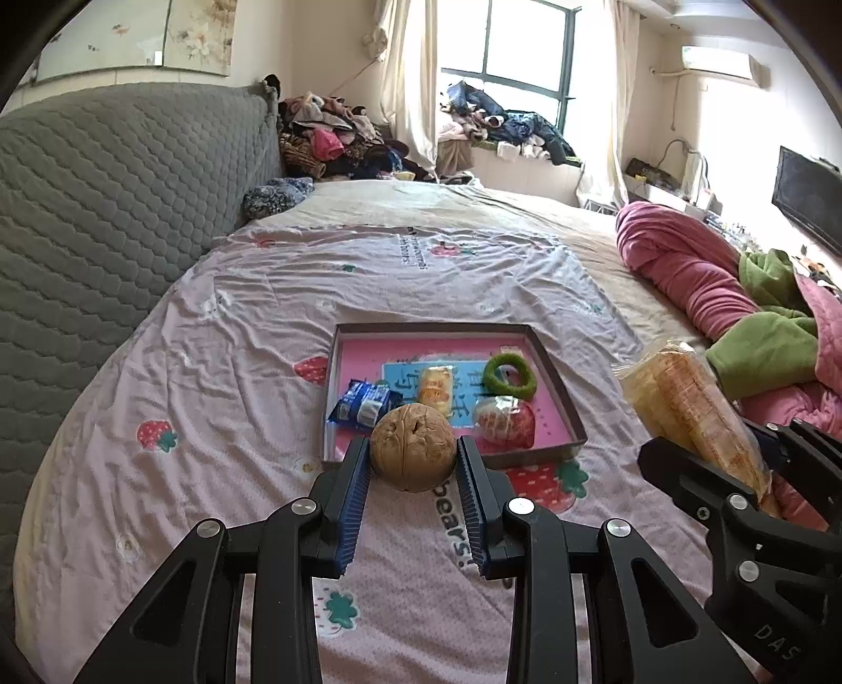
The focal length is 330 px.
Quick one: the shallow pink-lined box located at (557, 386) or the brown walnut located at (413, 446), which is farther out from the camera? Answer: The shallow pink-lined box
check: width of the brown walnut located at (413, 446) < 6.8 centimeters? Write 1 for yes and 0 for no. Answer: 1
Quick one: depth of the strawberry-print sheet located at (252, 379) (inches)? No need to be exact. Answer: 16 inches
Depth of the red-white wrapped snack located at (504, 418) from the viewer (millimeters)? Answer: 337 millimeters
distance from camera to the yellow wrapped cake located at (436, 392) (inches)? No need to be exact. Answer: 15 inches
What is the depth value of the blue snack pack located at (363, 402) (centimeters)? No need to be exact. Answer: 37 centimeters
